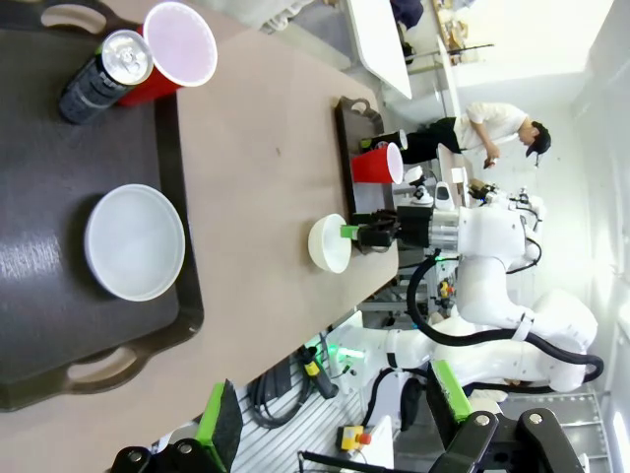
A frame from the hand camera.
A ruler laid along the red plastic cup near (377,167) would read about 12.8cm.
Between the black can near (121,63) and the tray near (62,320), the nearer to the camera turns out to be the black can.
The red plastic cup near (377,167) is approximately 7.9cm in width.
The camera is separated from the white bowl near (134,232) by 36.1cm.
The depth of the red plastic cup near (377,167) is 80.7cm.
